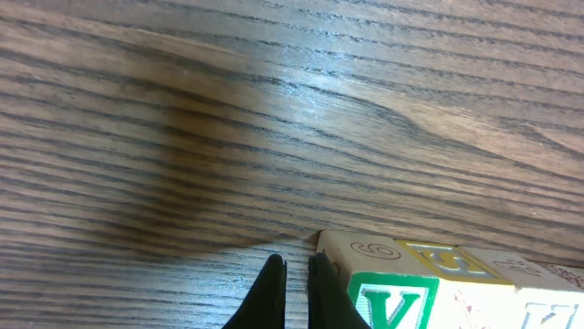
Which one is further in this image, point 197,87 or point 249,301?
point 197,87

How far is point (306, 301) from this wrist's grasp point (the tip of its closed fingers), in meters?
0.029

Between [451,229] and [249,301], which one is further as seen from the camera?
[451,229]

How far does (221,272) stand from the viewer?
0.107 metres

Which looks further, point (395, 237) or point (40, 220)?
point (395, 237)

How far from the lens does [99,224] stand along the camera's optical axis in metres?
0.097

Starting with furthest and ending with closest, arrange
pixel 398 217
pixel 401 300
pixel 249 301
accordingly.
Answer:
pixel 398 217 > pixel 401 300 > pixel 249 301

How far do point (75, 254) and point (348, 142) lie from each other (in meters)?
0.100

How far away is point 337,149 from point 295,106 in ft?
0.071

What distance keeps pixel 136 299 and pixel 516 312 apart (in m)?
0.130

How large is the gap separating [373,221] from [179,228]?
7.2 centimetres

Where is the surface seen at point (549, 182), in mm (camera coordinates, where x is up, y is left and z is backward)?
(-7, -112, -127)

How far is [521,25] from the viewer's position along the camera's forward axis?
0.365 feet

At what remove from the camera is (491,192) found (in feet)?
0.403

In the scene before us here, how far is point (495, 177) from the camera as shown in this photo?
12.2 centimetres

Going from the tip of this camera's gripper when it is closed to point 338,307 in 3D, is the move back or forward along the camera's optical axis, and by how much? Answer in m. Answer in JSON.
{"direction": "back", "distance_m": 0.033}

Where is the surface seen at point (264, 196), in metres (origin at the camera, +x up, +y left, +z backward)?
(-0.011, 0.010, -0.105)

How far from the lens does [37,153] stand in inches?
3.53

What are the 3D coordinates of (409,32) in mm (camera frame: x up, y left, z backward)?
(47, -41, -104)

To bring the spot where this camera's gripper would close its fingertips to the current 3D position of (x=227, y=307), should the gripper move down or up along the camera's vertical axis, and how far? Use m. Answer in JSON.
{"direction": "down", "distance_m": 0.020}

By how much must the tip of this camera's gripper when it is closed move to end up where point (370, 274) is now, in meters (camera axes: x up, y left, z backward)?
(0.002, -0.024, 0.009)

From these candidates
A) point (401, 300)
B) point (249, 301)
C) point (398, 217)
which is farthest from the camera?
point (398, 217)

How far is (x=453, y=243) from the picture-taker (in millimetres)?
124

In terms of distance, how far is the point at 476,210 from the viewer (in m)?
0.123

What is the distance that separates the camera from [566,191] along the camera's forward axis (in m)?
0.130

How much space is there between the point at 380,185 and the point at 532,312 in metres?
0.066

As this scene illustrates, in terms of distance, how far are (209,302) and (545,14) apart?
0.548 ft
